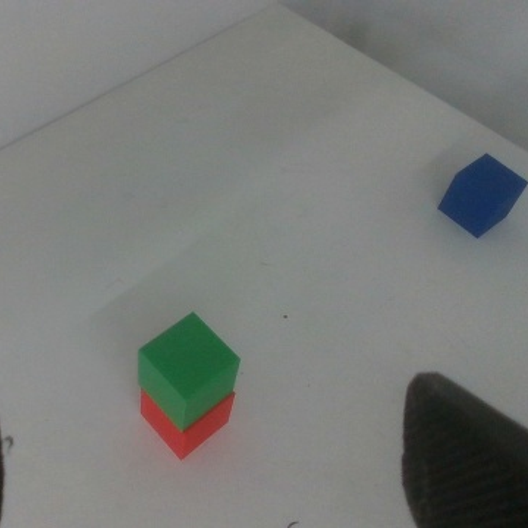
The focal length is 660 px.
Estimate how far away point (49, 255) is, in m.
0.640
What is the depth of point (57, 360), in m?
0.569
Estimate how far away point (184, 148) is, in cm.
73.5
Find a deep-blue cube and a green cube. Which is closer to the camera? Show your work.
Deep-blue cube: pixel (486, 188), depth: about 61.8 cm
Green cube: pixel (189, 364), depth: about 43.1 cm
Comparison: 43.1 < 61.8
Closer to the camera: green cube
